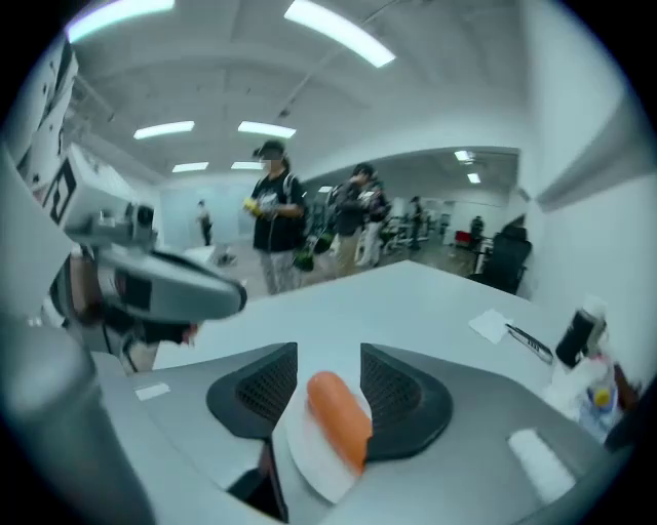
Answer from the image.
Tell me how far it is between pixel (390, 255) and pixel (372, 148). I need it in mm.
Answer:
2483
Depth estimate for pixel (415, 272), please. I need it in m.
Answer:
0.640
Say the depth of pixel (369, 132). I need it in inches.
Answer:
97.9
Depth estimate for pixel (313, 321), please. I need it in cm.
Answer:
33.1
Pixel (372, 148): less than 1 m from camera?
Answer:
no
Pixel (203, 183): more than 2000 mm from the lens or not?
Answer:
yes
